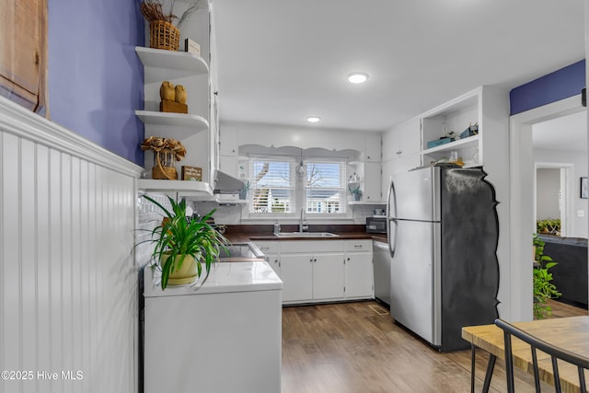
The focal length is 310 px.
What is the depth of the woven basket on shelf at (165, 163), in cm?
147.6
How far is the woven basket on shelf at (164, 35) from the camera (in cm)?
144.0
